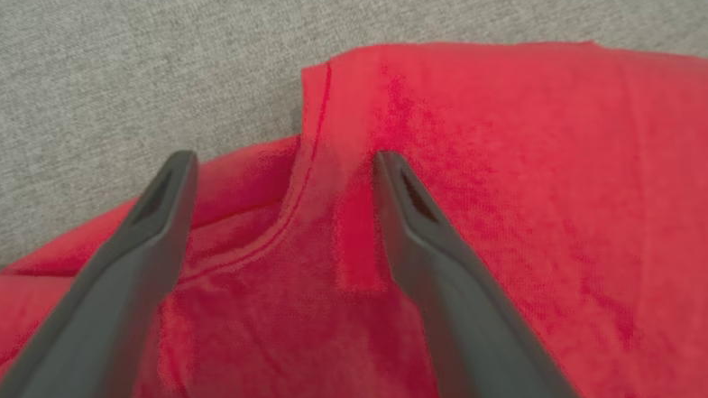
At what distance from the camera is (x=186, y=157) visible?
93mm

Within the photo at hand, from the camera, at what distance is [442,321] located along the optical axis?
7.7 centimetres

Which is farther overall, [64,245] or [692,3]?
[692,3]

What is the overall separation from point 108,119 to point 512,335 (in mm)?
115

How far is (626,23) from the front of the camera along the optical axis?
155 millimetres

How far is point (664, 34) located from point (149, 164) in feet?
0.57

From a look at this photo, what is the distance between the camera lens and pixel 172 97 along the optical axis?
0.12 metres

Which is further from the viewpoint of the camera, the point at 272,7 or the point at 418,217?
the point at 272,7

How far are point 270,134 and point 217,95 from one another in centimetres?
2.0

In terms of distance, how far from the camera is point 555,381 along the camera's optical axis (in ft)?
0.22

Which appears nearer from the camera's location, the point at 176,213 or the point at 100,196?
the point at 176,213

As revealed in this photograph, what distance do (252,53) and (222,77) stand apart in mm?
12

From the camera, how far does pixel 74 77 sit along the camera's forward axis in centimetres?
11.8

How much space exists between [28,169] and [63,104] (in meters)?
0.02

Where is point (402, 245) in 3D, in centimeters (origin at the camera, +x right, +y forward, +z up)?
(0.9, 8.8, -0.8)

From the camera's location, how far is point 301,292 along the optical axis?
0.372 ft

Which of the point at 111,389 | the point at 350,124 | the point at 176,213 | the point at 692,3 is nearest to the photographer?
the point at 111,389

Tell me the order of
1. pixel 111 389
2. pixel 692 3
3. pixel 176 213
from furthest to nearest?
1. pixel 692 3
2. pixel 176 213
3. pixel 111 389

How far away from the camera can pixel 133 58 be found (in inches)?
4.79

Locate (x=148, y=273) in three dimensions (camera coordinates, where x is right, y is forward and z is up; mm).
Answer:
(-35, 73, -13)

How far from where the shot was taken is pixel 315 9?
13.4 centimetres

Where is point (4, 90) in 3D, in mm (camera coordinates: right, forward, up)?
(-105, 114, 32)
